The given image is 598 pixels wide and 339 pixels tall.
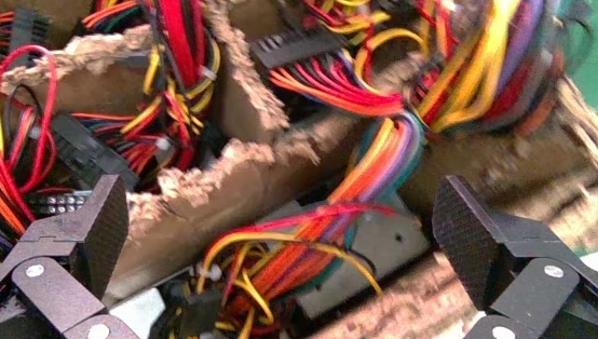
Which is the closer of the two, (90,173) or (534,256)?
(534,256)

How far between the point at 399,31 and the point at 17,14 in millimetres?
210

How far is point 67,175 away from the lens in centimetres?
22.4

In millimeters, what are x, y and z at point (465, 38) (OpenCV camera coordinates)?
(61, -49, 180)

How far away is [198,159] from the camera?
0.753 ft

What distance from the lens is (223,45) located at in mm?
207

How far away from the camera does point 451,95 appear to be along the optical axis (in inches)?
7.44

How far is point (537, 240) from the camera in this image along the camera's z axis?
4.62 inches

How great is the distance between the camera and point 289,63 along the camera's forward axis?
0.20 meters

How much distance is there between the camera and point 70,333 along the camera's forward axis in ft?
0.26

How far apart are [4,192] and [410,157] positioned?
16.1cm

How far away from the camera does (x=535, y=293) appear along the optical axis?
0.315 feet

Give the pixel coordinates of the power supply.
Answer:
(351,263)

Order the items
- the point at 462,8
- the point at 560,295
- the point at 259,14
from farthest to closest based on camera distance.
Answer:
the point at 259,14 > the point at 462,8 > the point at 560,295

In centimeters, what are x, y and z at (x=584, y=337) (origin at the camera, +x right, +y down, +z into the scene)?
(5.5, 3.3, 9.9)

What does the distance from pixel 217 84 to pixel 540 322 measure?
0.555ft

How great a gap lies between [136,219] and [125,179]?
6.1 cm

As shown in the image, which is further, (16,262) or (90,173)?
(90,173)
